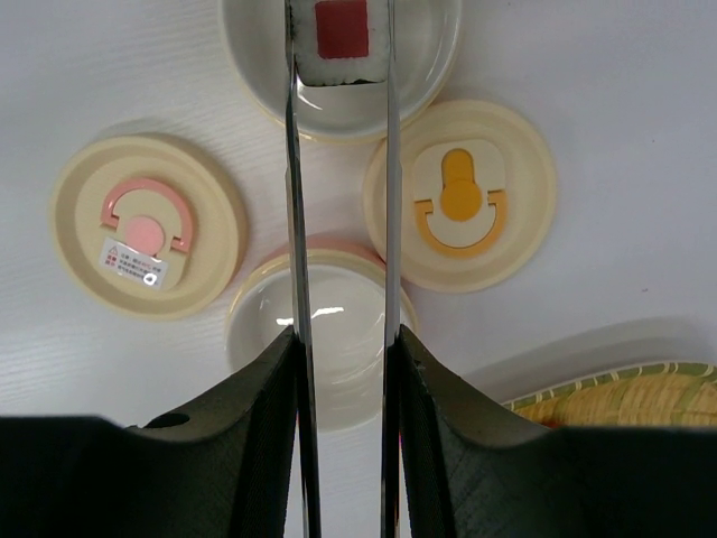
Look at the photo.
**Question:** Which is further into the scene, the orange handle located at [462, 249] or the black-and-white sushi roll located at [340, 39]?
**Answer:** The orange handle

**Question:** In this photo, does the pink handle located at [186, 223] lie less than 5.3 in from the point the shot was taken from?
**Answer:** No

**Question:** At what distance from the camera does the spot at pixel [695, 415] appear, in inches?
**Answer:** 12 in

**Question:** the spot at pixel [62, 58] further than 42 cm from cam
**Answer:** No

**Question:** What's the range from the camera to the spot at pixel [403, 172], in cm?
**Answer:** 26 cm

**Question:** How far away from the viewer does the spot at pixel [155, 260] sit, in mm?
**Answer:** 268 mm

